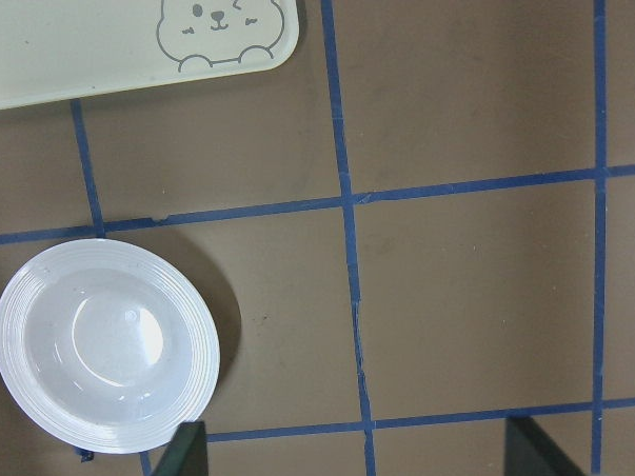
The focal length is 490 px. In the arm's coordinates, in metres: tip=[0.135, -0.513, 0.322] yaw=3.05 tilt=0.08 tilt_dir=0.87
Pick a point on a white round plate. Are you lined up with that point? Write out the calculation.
White round plate: pixel (106, 337)
Spot straight below the gripper: (343, 260)
Error right in the picture ≈ -0.244 m
Error up in the picture ≈ -0.077 m
Picture right, in the arm's axes = (cos(yaw), sin(yaw)) = (cos(3.05), sin(3.05)) = (-0.996, 0.091)
Picture up, in the arm's axes = (-sin(yaw), cos(yaw)) = (-0.091, -0.996)
Move = error right * picture right + error up * picture up = -0.244 * (-0.996, 0.091) + (-0.077) * (-0.091, -0.996) = (0.250, 0.054) m
New position = tip + move = (0.135, -0.513) + (0.250, 0.054) = (0.385, -0.459) m
Distance to move = sqrt(0.250^2 + 0.054^2) = 0.256 m
Lined up (within 0.02 m)? 0.256 >= 0.02, so no
